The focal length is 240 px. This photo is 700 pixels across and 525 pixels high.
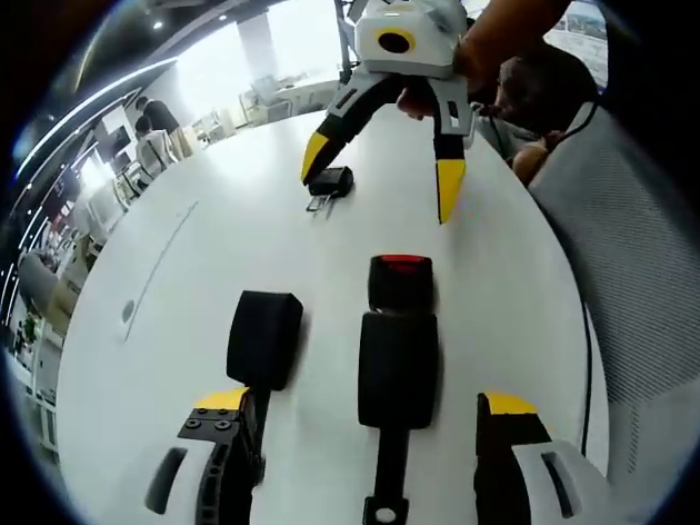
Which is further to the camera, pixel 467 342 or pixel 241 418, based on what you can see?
pixel 467 342

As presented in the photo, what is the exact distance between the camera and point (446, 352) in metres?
0.15

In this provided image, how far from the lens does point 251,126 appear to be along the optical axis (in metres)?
3.10

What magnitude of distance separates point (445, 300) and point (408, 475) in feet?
0.45

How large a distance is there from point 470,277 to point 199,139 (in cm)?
404.3

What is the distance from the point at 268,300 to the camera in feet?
0.55

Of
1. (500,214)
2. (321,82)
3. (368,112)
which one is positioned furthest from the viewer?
(321,82)

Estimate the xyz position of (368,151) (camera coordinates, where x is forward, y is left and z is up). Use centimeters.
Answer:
(35.5, -2.8, 18.2)

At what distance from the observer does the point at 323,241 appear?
0.24 m

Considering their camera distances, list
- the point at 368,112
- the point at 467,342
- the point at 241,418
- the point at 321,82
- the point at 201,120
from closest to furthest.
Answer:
the point at 241,418 → the point at 467,342 → the point at 368,112 → the point at 321,82 → the point at 201,120

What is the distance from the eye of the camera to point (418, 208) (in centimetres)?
24.9

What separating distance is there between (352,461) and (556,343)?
185mm

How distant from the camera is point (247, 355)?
0.15 m

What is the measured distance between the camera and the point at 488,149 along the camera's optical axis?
13.01 inches

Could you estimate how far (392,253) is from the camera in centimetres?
21.5

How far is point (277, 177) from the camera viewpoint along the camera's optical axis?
1.153 ft

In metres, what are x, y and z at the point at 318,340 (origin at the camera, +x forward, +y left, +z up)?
(0.174, 0.025, -0.060)

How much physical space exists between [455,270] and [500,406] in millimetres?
136

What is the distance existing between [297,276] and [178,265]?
0.655 ft

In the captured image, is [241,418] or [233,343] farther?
[233,343]

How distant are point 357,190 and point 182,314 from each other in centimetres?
25.7

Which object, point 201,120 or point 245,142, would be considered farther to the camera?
point 201,120

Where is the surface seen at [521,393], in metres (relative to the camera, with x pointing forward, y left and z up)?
(0.118, -0.125, -0.093)
